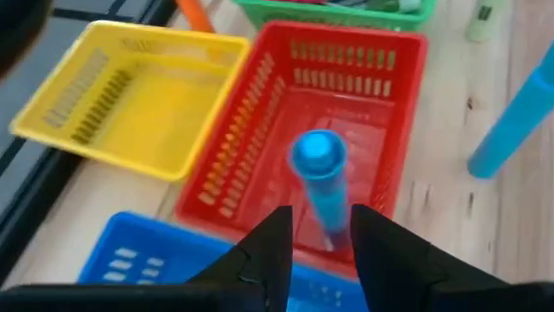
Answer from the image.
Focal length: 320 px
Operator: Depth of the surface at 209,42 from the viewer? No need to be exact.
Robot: ~24 cm
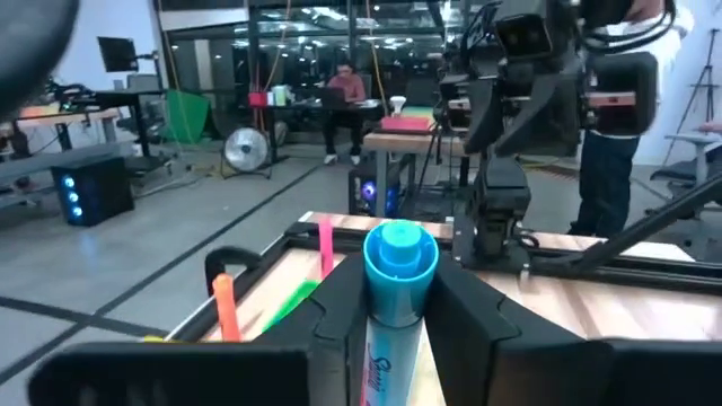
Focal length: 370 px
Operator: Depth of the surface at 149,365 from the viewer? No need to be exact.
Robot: ~4 cm
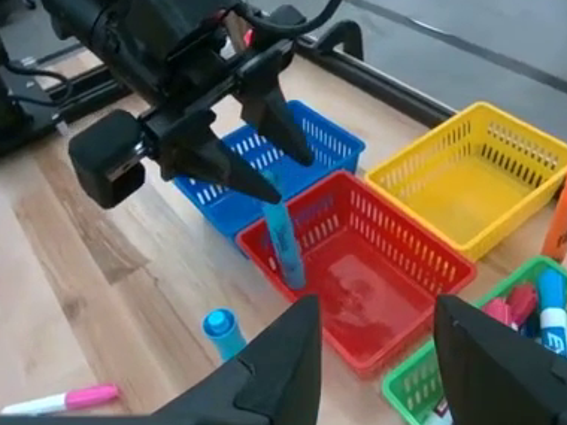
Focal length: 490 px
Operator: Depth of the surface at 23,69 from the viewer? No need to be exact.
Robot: ~66 cm
